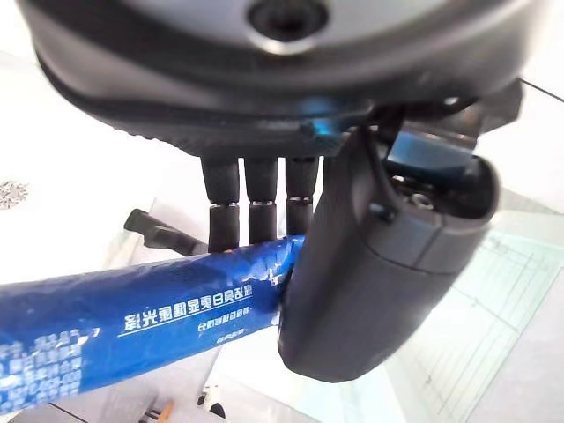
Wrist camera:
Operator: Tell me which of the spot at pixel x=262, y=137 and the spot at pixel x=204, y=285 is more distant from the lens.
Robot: the spot at pixel x=204, y=285
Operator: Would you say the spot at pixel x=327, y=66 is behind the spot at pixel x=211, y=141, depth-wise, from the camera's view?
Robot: no
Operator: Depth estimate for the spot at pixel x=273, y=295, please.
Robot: 10.3cm
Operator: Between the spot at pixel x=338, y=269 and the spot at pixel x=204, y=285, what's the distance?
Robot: 5.0cm
